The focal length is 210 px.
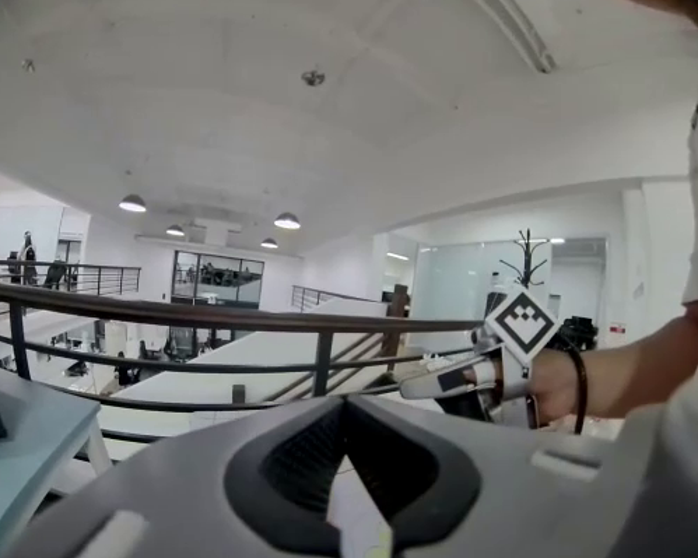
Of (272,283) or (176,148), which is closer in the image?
(176,148)

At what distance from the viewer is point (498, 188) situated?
169.1 cm

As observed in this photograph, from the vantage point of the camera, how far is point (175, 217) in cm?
494.5

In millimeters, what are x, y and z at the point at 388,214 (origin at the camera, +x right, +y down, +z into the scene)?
(584, -962, 3072)

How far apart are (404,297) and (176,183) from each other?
18.102 feet

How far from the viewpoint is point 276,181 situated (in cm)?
416.3

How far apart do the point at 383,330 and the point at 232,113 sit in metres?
3.619

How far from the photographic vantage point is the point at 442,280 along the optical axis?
171.42 inches

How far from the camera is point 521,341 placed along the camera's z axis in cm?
18.2

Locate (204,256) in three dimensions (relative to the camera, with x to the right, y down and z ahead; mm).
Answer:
(-4293, -732, 5526)

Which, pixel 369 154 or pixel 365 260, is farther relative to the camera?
pixel 365 260

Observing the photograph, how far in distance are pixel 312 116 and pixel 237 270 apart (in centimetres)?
486.0

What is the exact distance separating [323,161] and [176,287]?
18.037 feet

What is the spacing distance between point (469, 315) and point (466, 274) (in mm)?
802

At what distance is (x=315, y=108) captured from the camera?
98.55 inches

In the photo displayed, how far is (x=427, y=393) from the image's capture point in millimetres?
218

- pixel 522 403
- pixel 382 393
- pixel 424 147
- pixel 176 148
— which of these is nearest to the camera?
pixel 522 403

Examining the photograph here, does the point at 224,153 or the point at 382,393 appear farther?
the point at 224,153

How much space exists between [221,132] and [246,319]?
12.206 feet

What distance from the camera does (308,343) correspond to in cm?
231.5

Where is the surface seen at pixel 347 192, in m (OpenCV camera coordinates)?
(-0.019, -1.788, 4.192)

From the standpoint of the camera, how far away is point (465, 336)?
3.595 meters

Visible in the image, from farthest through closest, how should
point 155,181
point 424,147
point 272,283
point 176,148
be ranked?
1. point 272,283
2. point 155,181
3. point 176,148
4. point 424,147
